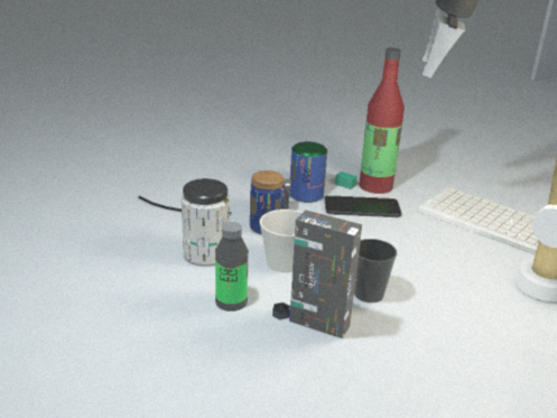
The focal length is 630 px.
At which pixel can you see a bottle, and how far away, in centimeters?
(382,130), 128.5 centimeters

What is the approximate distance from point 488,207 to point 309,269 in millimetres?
553

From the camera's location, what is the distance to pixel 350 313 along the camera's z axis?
36.30 inches

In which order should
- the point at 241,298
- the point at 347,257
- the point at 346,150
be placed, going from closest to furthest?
1. the point at 347,257
2. the point at 241,298
3. the point at 346,150

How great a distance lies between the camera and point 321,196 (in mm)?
1305

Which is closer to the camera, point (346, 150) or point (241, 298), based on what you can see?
point (241, 298)

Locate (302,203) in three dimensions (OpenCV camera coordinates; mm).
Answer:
(49, -12, 1297)

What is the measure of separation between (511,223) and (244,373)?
0.657 meters

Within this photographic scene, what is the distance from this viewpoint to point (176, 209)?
1.239m

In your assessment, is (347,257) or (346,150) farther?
(346,150)

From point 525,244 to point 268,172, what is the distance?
1.625 ft

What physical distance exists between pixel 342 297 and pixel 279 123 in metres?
0.906

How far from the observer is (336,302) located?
892 millimetres

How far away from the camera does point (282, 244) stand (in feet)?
3.371

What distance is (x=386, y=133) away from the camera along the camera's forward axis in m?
1.287

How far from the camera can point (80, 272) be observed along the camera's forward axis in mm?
1040

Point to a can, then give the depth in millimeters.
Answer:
(307, 172), 1263 millimeters

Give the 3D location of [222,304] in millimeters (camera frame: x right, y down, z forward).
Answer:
(-86, 146, 961)

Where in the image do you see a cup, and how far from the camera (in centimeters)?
[279,243], 102.8 centimeters

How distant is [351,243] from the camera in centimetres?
84.1
